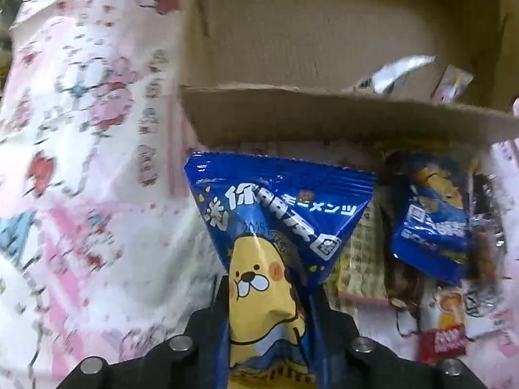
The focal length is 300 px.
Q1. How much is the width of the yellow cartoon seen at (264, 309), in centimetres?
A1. 2.2 centimetres

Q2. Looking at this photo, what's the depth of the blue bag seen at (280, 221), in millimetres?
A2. Roughly 106 millimetres from the viewpoint.

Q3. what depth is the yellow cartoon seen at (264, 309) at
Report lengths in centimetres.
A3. Close to 8.8 centimetres.

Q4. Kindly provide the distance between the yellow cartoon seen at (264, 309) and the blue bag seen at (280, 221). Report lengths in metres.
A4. Somewhere around 0.032 metres.

